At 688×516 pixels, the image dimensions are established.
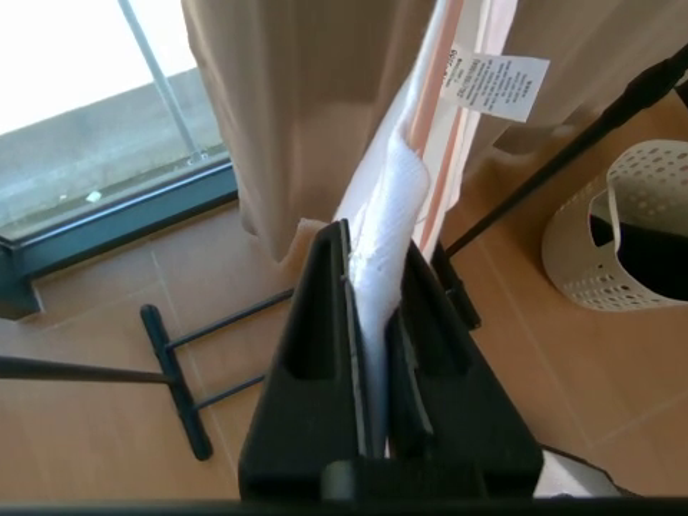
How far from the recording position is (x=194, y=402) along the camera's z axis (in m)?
1.088

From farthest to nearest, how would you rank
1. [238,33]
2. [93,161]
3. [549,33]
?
[93,161]
[549,33]
[238,33]

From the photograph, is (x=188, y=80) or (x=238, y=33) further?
(x=188, y=80)

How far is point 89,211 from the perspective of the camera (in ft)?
3.768

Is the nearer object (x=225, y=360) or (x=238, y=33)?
(x=238, y=33)

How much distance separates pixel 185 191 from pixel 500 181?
85.3 cm

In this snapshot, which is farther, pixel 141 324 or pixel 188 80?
pixel 141 324

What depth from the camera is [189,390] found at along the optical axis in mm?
1099

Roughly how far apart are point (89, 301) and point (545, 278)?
117.2 cm

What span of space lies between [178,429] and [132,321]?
28.6cm

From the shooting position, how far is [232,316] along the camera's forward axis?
114.9 centimetres

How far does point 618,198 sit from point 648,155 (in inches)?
8.06

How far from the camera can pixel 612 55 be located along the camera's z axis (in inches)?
35.64

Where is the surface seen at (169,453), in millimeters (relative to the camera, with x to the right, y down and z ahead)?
(-398, 446, 1052)

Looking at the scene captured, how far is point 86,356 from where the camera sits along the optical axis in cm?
110.8

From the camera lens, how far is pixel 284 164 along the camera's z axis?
2.611 ft

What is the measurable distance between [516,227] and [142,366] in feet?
3.367

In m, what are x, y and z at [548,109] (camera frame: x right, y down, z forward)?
(0.466, -0.341, 1.089)

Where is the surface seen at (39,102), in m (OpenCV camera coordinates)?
(-0.530, -0.271, 0.790)

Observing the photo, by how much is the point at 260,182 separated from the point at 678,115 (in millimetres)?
1359

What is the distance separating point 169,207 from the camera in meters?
1.194

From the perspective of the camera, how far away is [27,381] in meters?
1.058

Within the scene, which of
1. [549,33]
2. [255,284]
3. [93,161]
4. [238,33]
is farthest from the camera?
[255,284]
